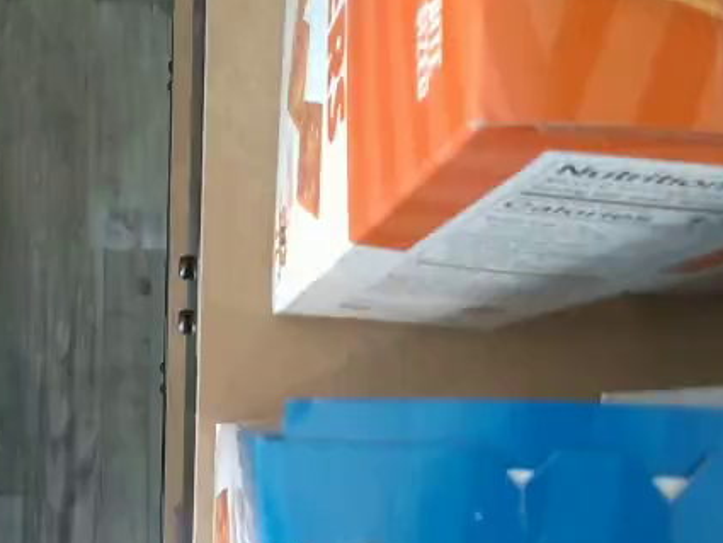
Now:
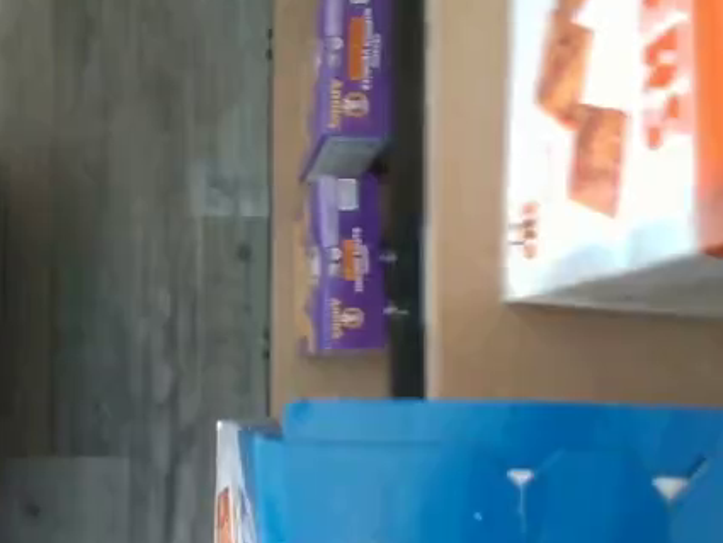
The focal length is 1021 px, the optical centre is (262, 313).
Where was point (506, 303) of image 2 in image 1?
[275, 315]
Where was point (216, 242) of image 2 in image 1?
[117, 276]
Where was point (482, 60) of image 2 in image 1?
[255, 67]
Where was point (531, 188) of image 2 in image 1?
[284, 193]
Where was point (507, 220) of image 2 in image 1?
[275, 228]
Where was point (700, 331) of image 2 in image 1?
[475, 345]
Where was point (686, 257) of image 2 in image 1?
[348, 251]
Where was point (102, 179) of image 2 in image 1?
[0, 211]
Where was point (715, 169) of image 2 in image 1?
[357, 153]
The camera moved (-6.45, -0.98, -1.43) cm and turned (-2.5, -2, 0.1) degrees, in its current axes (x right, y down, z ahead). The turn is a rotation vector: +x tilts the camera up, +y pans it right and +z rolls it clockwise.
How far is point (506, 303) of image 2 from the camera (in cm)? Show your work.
Same point in image 1: (275, 315)
Lens distortion: small
Without the rotation = (275, 315) rotated by (2.5, 2, -0.1) degrees = (311, 270)
Parallax in x = 311 − 506 = -195 px
Pixels from centre = 311 − 262 = 49 px
Depth = (focal length × move right − pixels from centre × move ahead) ÷ parallax = (1021 × (-6.45) − 49 × (-1.43)) ÷ (-195) = (-6585.45 − (-70.07)) ÷ (-195) = -6515.38 ÷ (-195) = 33.4 cm
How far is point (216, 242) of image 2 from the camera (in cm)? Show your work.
Same point in image 1: (117, 276)
Lens distortion: small
Without the rotation = (117, 276) rotated by (2.5, 2, -0.1) degrees = (153, 232)
Parallax in x = 153 − 216 = -63 px
Pixels from centre = 153 − 262 = -109 px
Depth = (focal length × move right − pixels from centre × move ahead) ÷ parallax = (1021 × (-6.45) − (-109) × (-1.43)) ÷ (-63) = (-6585.45 − 155.87) ÷ (-63) = -6741.32 ÷ (-63) = 107.0 cm
